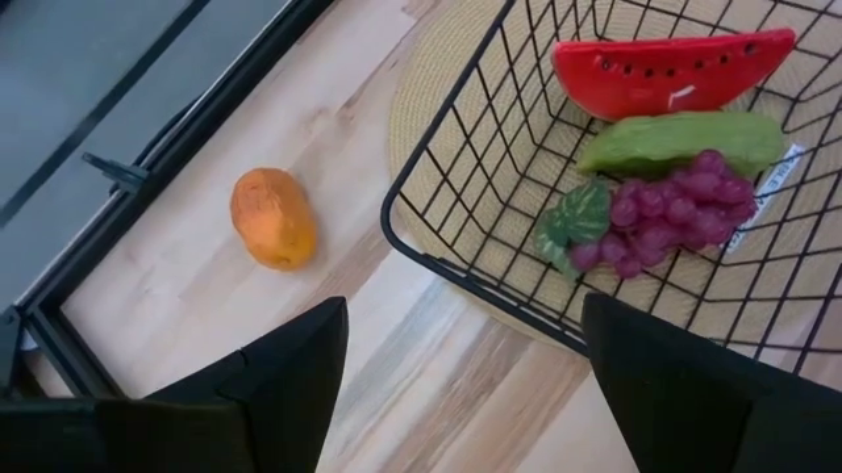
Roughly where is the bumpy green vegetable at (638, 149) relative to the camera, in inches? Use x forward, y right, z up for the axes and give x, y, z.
[11.6, 5.8, 2.5]
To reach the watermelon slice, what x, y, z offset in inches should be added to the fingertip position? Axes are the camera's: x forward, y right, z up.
[7.2, 6.1, 5.2]
